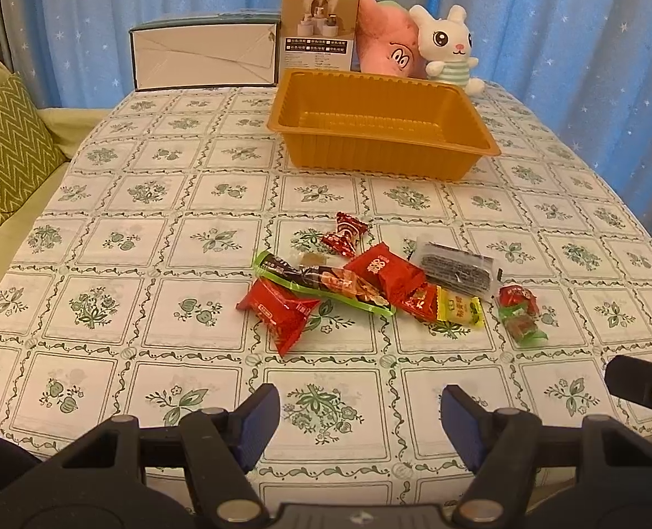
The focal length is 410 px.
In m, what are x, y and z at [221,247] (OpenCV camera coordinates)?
(-0.101, -0.018, 0.391)

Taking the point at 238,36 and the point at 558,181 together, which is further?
the point at 238,36

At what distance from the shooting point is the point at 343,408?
0.278m

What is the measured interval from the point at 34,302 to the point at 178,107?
423 millimetres

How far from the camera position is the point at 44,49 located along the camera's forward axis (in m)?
1.040

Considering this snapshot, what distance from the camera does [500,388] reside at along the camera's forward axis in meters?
0.292

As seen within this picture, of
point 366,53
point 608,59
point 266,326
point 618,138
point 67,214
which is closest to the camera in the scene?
point 266,326

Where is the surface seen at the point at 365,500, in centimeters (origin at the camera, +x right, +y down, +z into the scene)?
(2.3, 14.8, 22.9)

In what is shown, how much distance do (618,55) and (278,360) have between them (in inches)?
41.96

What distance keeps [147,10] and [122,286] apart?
1.009m

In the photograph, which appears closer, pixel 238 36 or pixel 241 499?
pixel 241 499

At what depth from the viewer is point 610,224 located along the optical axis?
0.477 meters

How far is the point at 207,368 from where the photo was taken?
0.296 m

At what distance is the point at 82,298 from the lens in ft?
1.097

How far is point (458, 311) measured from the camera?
0.331 meters

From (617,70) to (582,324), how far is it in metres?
0.851

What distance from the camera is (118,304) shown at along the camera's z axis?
33.3 centimetres

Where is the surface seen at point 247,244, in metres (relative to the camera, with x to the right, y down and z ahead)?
(-0.077, -0.020, 0.398)

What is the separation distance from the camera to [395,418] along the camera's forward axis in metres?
0.273

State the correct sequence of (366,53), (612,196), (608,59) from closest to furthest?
1. (612,196)
2. (366,53)
3. (608,59)

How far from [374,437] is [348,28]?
676 millimetres

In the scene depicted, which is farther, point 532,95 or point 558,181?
point 532,95

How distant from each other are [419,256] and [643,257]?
33.6 cm
